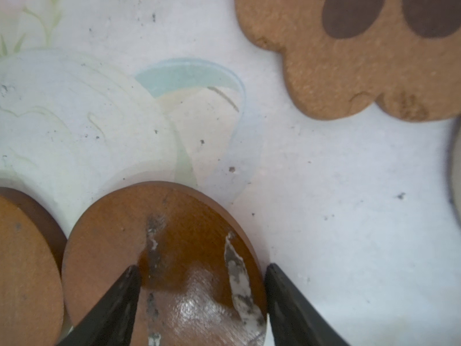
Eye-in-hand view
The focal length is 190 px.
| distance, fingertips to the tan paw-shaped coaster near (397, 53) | 0.121m |
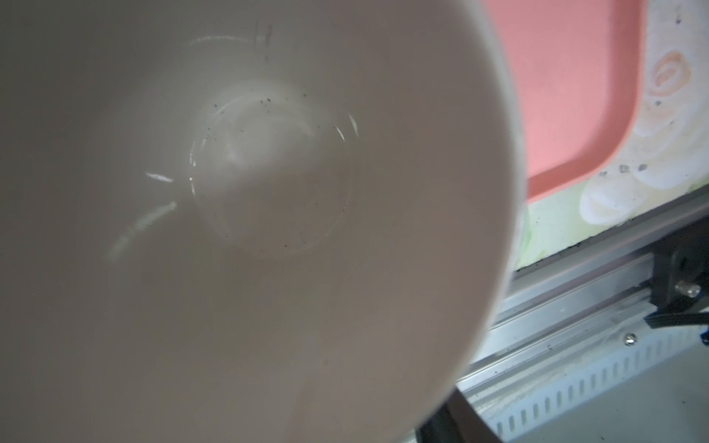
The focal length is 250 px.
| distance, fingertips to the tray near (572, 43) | 0.178m |
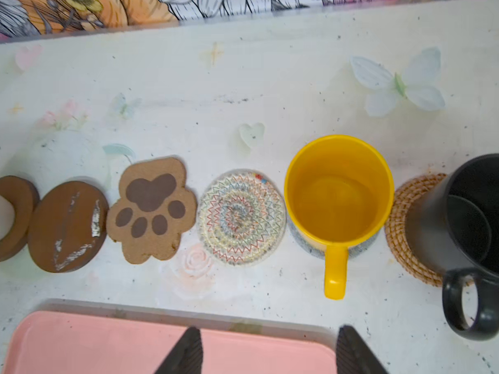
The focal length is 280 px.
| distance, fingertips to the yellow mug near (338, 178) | 0.222m |
